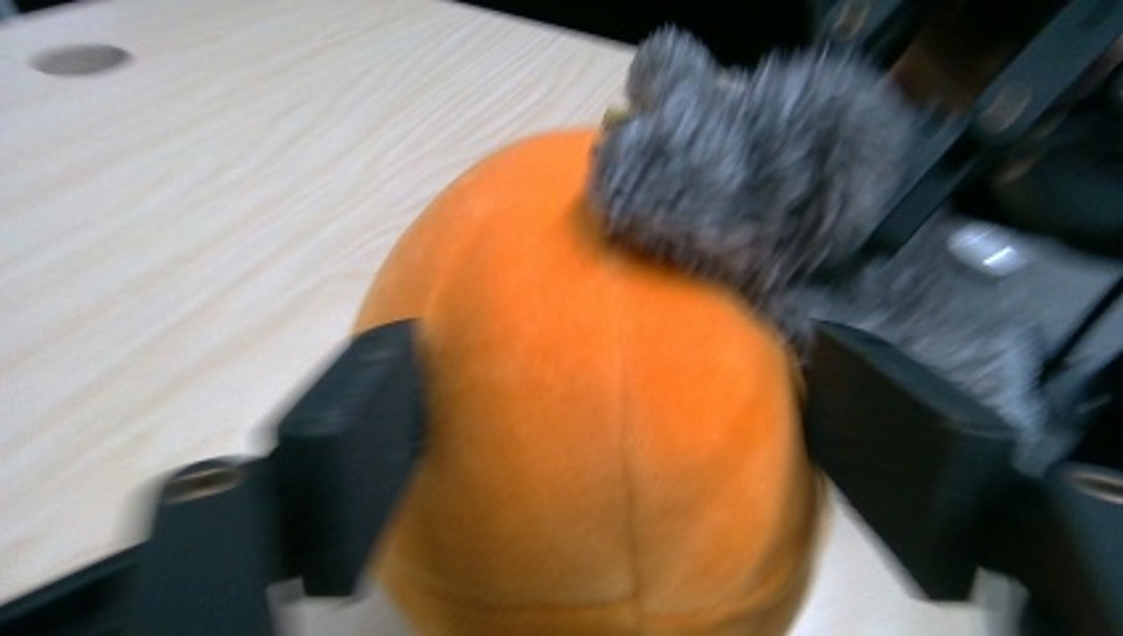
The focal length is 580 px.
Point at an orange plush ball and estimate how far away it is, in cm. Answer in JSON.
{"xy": [610, 510], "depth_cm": 7.4}
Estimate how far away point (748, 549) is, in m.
0.076
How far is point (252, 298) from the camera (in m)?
0.234
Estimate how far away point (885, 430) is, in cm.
7.3
